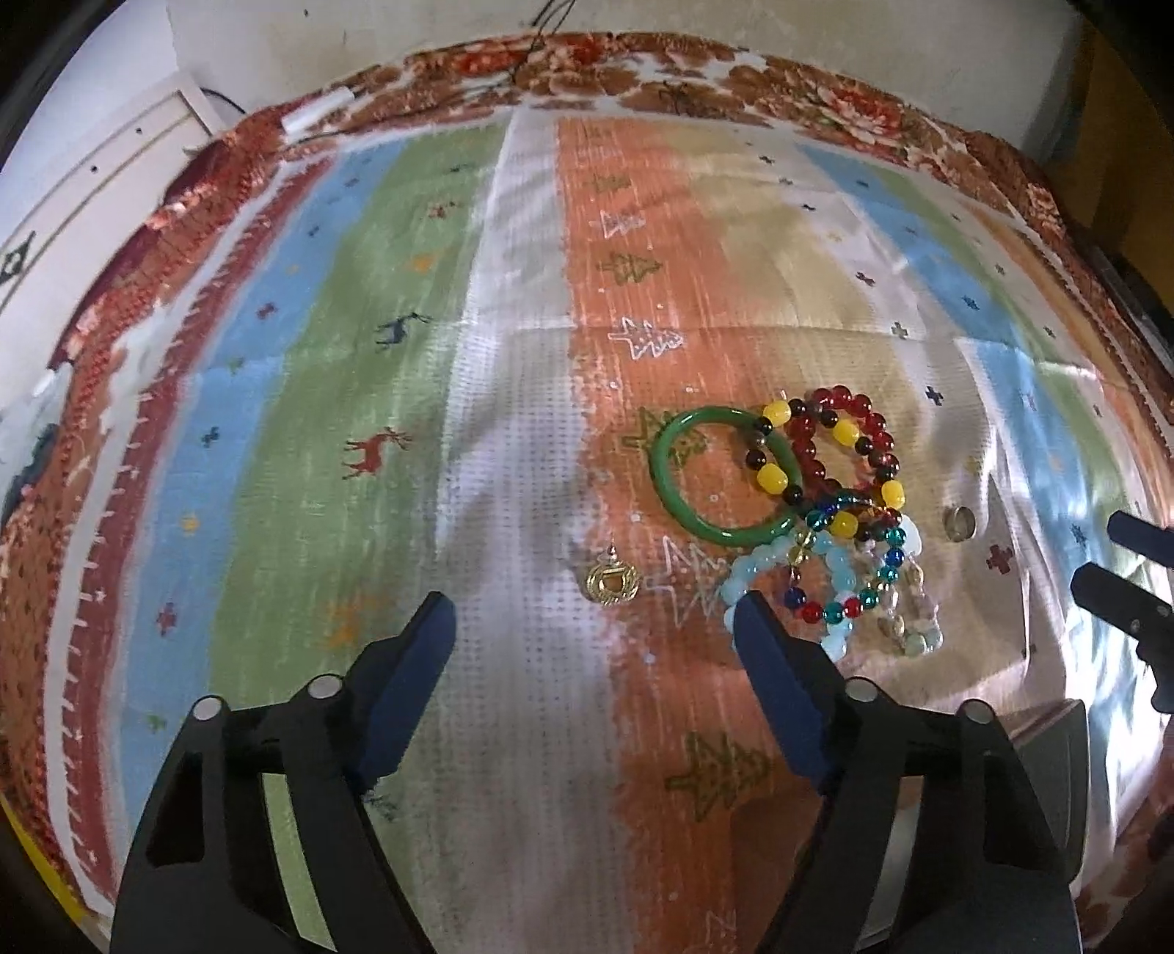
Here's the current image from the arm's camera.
Q1. Up or down in the image: which way must the gold pendant move to reach the striped cloth near (513, 366)?
A1. Up

Q2. Does the gold pendant come in wider than 3.1 cm? Return a boolean.
A2. False

